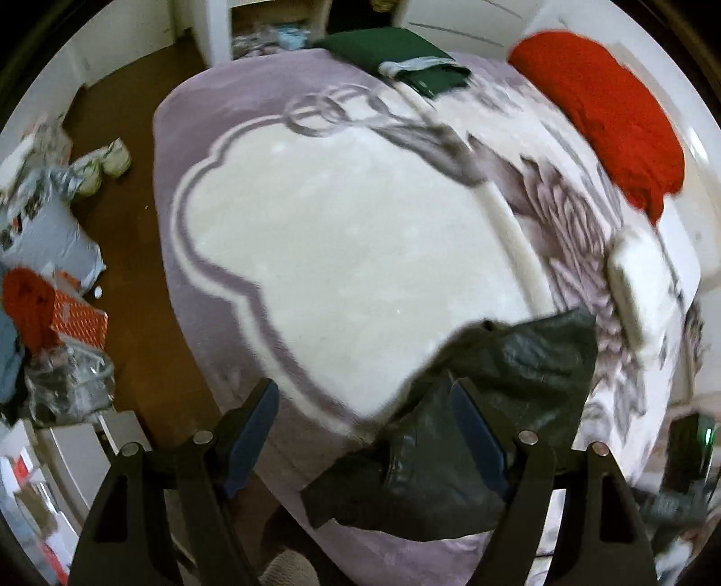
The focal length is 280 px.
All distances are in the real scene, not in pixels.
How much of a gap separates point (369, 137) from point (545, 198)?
31.3cm

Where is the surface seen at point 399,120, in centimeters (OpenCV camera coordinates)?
(5.5, -25.6, 33.2)

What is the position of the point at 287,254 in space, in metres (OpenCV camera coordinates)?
(-0.067, -0.044, 0.252)

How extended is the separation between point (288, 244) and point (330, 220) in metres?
0.049

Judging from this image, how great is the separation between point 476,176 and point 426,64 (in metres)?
0.260

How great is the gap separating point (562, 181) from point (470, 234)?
0.356 metres

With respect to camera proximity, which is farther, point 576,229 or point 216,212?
point 576,229

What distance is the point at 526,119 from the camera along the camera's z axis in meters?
0.480

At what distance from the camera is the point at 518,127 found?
1.458 ft

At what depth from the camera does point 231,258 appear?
0.241 m

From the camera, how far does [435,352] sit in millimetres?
251

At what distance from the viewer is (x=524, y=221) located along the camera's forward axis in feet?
1.106

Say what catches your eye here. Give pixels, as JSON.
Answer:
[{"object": "folded green garment", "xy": [396, 54]}]

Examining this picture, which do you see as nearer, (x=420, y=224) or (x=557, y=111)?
(x=420, y=224)

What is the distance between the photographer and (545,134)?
486 millimetres

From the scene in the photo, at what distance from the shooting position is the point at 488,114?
418 mm

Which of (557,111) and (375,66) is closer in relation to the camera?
(375,66)
